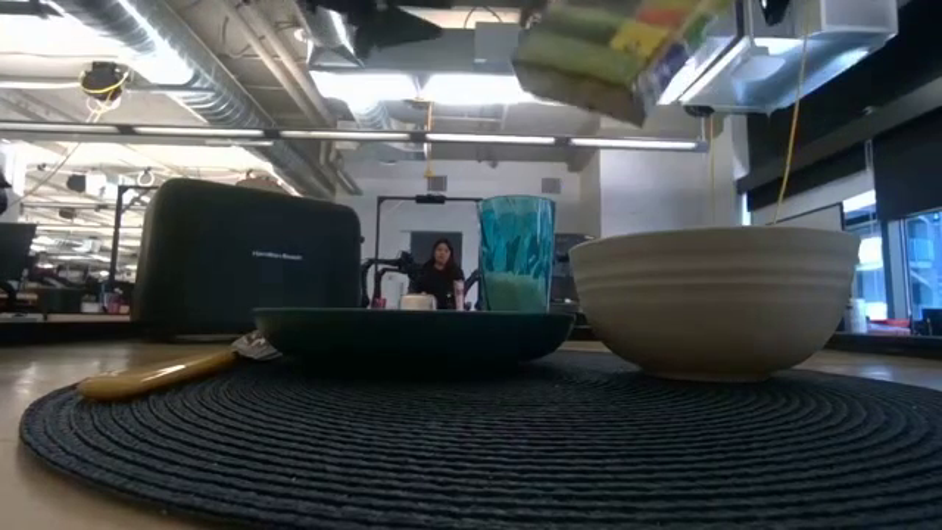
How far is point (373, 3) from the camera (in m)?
0.528
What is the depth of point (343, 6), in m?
0.504
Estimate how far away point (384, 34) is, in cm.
54.8
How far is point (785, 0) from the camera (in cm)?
53.9
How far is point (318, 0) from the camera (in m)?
0.501
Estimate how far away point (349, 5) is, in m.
0.500
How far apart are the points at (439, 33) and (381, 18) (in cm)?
6.8
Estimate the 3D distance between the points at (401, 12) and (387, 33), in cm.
3.1
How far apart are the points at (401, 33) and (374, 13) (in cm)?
3.7
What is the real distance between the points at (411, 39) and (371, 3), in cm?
5.6
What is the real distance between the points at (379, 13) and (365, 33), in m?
0.027
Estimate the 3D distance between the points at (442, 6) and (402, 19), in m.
0.066
